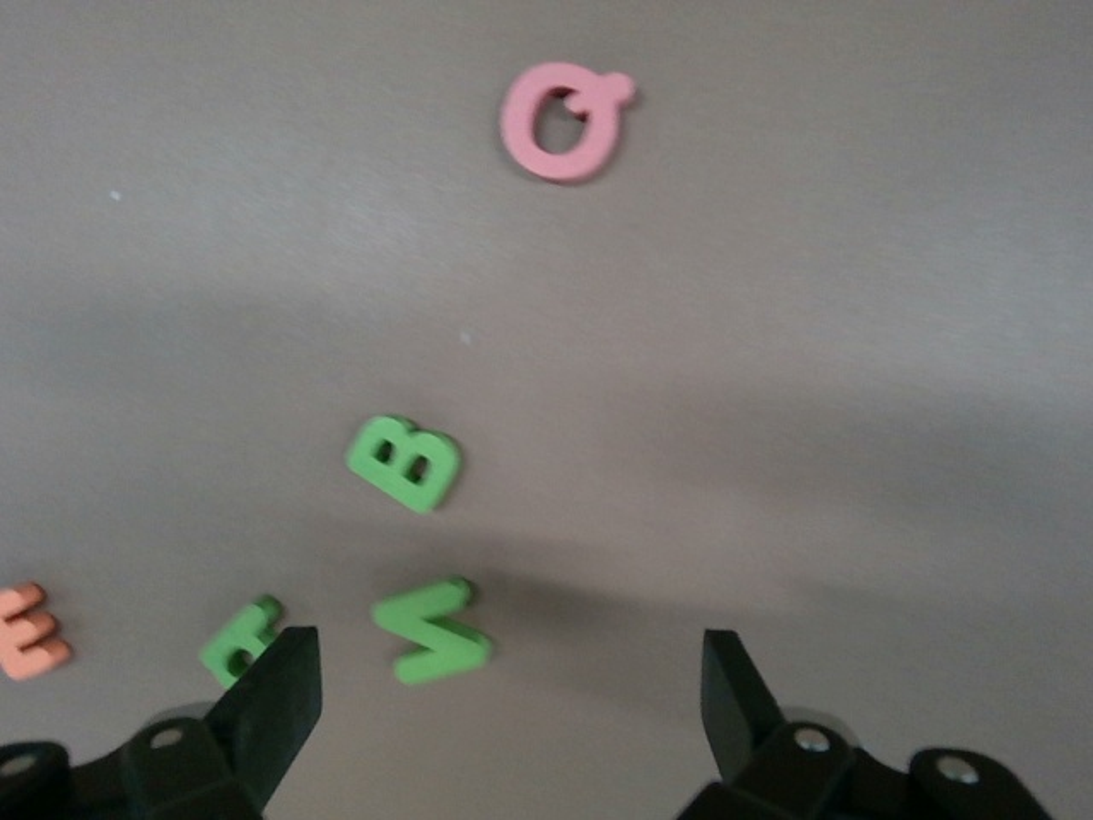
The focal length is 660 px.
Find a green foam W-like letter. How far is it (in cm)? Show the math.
Position in the image: (431, 631)
Opposite edges: (417, 587), (447, 675)
Apparent span = sqrt((447 - 417)^2 + (675 - 587)^2) = 93 px
True span ≈ 3.1 cm
Depth = focal length * true span / apparent span = 660 * 3.1 / 93 = 22.0 cm
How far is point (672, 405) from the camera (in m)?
0.207
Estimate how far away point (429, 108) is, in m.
0.202
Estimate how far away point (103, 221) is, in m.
0.218
